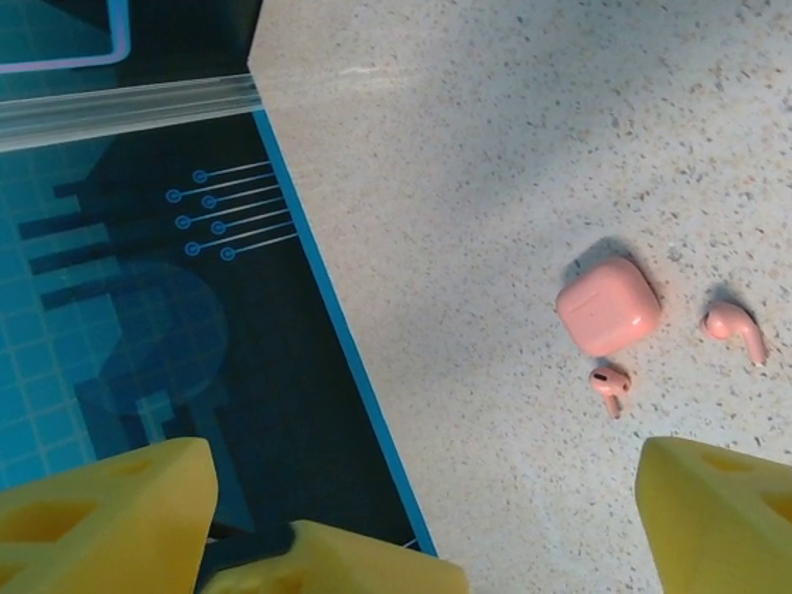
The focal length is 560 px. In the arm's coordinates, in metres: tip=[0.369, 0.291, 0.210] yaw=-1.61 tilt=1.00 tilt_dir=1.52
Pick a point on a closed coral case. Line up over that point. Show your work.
Closed coral case: at (608, 304)
Spot straight below the gripper: right of the image
Gap right in the image ≈ -0.099 m
Gap up in the image ≈ -0.075 m
Image right, in the arm's axes = (cos(yaw), sin(yaw)) = (cos(-1.61), sin(-1.61)) = (-0.039, -0.999)
Image up, in the arm's axes = (-sin(yaw), cos(yaw)) = (0.999, -0.039)
Move = gap right × image right + gap up × image up = -0.099 × (-0.039, -0.999) + (-0.075) × (0.999, -0.039) = (-0.071, 0.102) m
New position = tip + move = (0.369, 0.291) + (-0.071, 0.102) = (0.298, 0.393) m
Length of the move = √((-0.071)² + 0.102²) = 0.124 m
Lined up to begin with (within 0.02 m)? 0.124 ≥ 0.02, so no
